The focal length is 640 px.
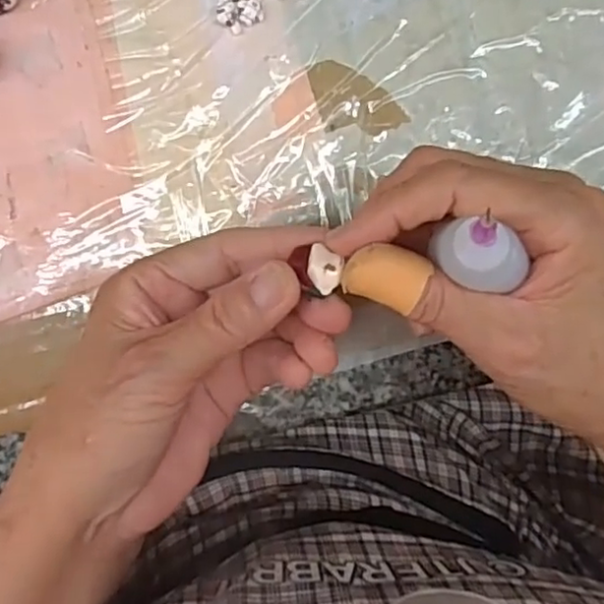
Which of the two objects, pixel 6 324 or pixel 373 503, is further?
pixel 373 503

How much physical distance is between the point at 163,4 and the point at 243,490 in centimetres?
24.4

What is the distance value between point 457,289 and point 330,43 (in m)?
0.146

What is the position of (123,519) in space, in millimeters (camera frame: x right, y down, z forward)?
(-62, 74, 231)

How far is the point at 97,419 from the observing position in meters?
0.208

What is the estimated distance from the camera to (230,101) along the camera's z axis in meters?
0.282

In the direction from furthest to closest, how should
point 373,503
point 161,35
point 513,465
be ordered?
1. point 513,465
2. point 373,503
3. point 161,35

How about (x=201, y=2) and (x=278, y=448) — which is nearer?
(x=201, y=2)

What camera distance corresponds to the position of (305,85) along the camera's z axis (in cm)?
28.6

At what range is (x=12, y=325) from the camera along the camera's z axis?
10.96 inches

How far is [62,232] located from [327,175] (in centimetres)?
12.2

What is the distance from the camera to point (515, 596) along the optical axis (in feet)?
0.763

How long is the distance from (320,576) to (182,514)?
12.5 cm

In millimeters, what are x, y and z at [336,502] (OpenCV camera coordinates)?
(16, 94, 328)

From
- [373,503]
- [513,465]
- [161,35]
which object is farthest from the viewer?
[513,465]

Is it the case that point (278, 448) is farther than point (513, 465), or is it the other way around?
point (513, 465)

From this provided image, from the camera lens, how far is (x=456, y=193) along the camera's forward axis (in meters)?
0.199

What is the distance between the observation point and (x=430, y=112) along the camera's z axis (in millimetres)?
295

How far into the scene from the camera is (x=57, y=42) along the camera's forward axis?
0.274 meters

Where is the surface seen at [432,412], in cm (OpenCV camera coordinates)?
(7.5, 6.2, 39.3)

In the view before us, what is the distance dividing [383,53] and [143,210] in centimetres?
13.3

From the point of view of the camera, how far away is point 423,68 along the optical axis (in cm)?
29.3

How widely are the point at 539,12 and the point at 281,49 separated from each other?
0.126 metres
